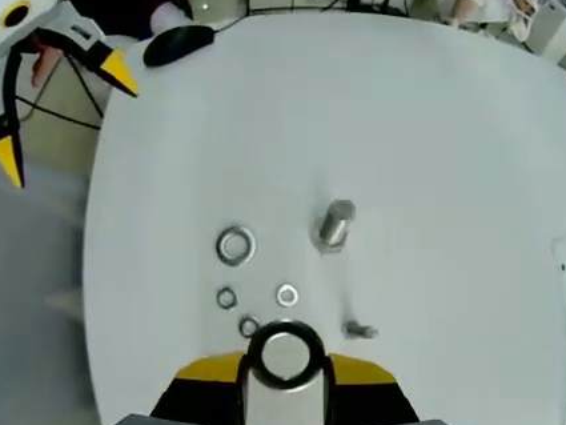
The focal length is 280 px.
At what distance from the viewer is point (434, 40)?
376 mm

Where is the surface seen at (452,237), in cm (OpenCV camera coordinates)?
(17.1, 2.2, 24.8)

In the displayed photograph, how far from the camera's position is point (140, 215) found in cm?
26.0

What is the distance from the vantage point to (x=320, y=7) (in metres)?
1.265

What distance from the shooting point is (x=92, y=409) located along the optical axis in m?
0.189

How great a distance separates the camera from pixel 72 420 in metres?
0.175

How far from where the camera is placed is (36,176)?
0.222 meters

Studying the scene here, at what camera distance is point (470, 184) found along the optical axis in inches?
10.67

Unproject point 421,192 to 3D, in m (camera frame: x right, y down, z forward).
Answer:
(0.142, -0.022, 0.266)

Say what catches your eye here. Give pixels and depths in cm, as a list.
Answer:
- held washer [259,360]: 11.8 cm

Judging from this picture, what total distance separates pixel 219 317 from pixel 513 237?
33.0 cm

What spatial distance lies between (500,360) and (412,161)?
237mm

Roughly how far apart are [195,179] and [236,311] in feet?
0.444

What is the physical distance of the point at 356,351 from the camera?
212 mm

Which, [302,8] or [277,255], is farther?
[302,8]

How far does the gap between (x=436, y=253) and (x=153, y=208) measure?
28.1 centimetres

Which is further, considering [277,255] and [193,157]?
[193,157]

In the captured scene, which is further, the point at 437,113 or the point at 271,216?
the point at 437,113
